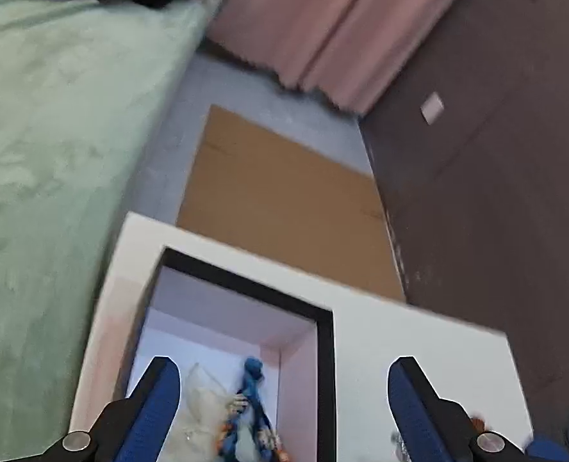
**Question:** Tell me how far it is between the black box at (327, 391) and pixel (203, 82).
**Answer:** 136.1 centimetres

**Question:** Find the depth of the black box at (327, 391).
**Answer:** 19.3 centimetres

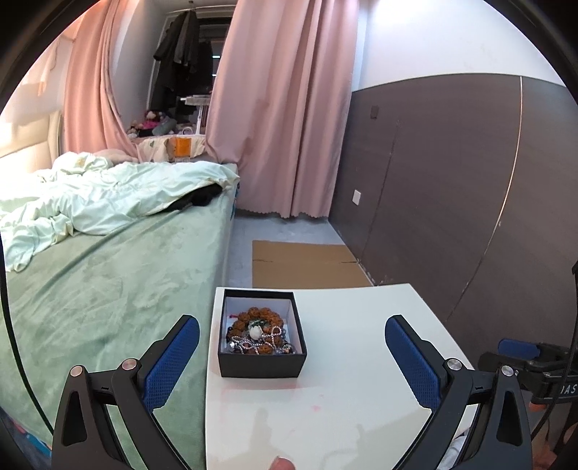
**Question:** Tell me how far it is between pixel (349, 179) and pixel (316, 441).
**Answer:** 162.3 centimetres

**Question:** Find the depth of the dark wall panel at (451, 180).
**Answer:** 67.3 centimetres

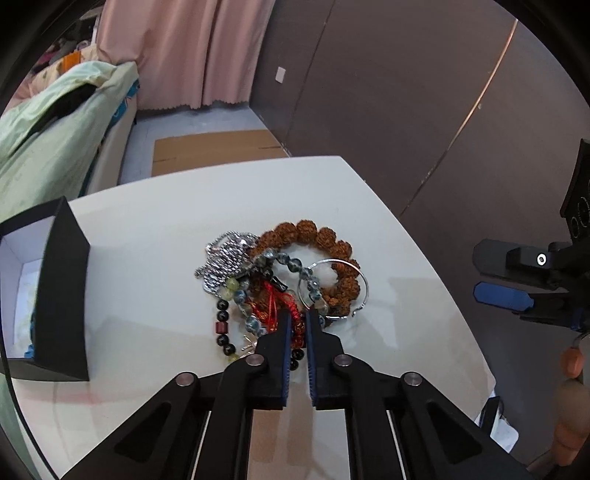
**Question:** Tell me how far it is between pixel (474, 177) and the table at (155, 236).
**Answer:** 60.1 centimetres

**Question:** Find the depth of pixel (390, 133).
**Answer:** 56.2 centimetres

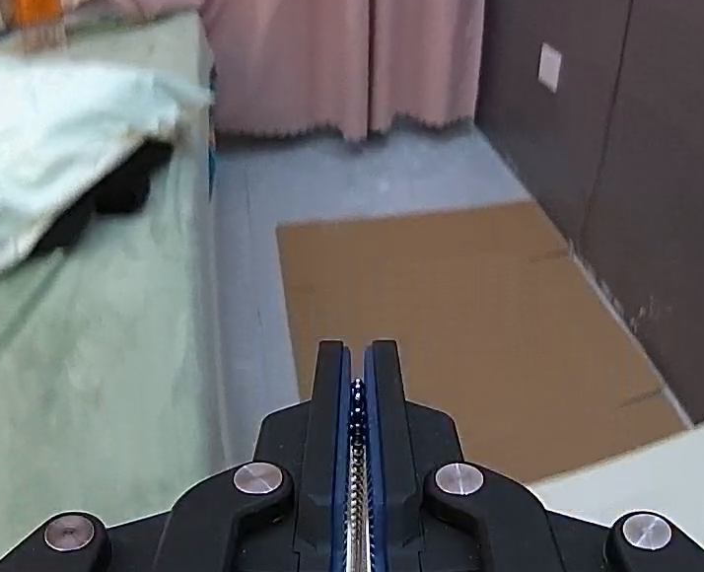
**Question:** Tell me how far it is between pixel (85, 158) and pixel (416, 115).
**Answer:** 122.6 centimetres

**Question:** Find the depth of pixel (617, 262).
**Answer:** 119.9 centimetres

